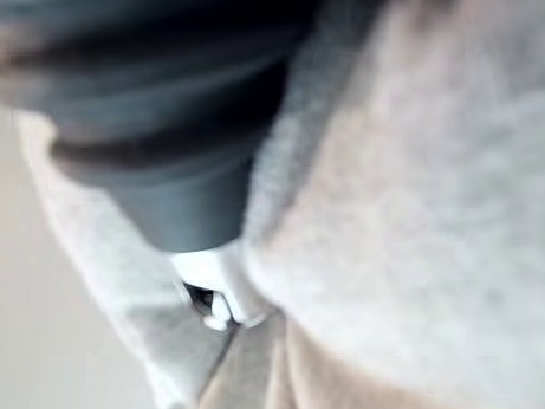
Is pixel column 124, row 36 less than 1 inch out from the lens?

No.

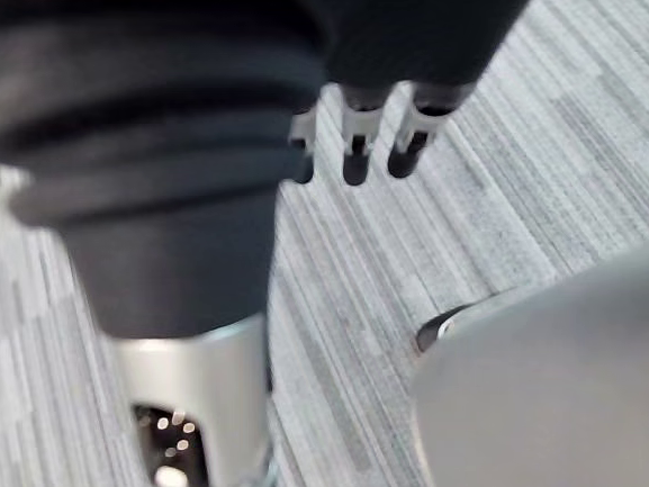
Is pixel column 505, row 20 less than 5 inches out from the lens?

Yes.

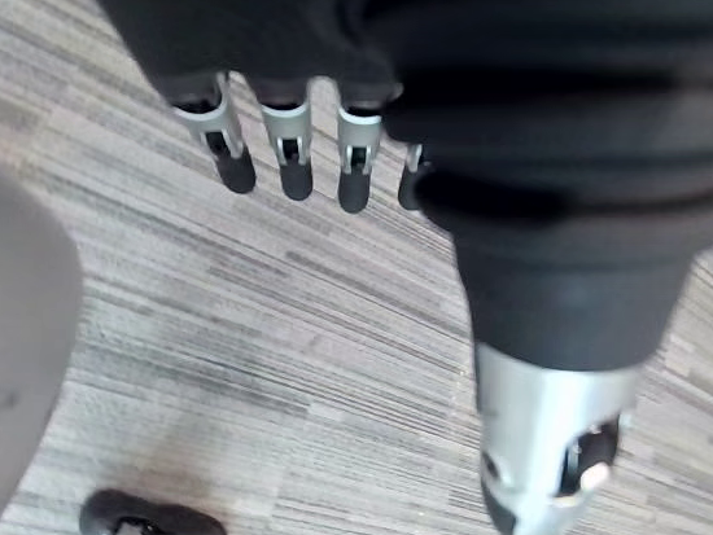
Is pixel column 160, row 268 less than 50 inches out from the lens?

Yes.

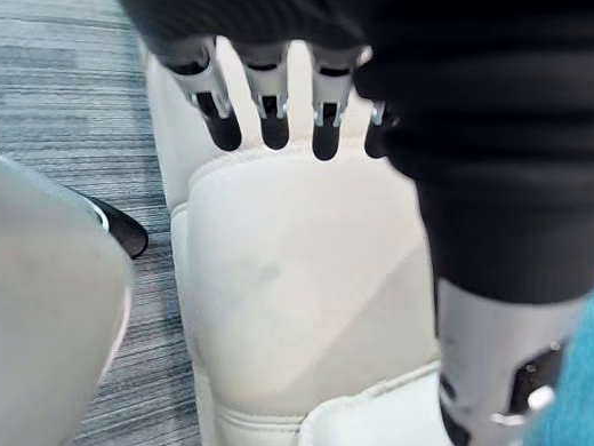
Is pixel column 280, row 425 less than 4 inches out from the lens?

No.

